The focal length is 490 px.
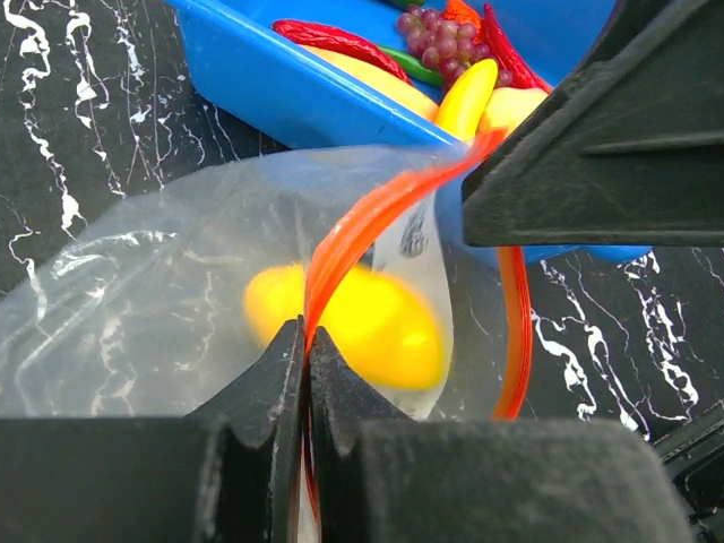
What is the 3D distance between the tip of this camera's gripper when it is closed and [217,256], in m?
0.237

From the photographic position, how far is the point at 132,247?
0.348 metres

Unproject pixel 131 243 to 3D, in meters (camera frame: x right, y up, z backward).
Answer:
(-0.171, 0.021, -0.348)

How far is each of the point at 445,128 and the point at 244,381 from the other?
35.7 centimetres

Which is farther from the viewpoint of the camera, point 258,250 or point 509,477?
point 258,250

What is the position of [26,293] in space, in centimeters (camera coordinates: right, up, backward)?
(-23.1, -1.5, -31.3)

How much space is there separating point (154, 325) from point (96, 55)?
0.797ft

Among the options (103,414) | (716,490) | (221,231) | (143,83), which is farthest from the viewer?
(716,490)

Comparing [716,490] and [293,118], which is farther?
[716,490]

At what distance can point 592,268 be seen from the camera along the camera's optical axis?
1.595ft

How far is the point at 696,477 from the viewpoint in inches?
17.09

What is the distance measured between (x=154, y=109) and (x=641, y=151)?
378 mm

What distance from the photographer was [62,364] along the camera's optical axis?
0.310 metres

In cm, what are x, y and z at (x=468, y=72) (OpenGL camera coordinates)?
(9.2, 17.3, -43.6)

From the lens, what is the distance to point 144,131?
0.385 meters

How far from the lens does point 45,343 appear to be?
1.005 ft

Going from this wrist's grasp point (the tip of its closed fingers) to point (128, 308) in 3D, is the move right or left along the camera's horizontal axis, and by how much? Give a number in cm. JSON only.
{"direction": "left", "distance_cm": 14.9}

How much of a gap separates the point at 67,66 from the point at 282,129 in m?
0.189

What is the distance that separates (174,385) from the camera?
0.336m

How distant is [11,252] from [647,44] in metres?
0.373

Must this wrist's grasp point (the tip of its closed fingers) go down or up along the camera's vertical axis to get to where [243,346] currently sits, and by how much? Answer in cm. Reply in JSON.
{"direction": "down", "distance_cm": 3.6}

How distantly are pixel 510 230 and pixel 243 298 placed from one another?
263 mm

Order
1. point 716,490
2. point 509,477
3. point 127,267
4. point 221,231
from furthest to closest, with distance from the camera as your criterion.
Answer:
1. point 716,490
2. point 221,231
3. point 127,267
4. point 509,477

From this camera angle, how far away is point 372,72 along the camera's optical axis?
44.1 cm

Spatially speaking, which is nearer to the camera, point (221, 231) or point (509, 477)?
point (509, 477)

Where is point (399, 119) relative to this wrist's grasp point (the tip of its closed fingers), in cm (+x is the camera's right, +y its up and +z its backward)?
(4.0, 11.5, -16.2)

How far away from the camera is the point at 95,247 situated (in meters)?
0.337
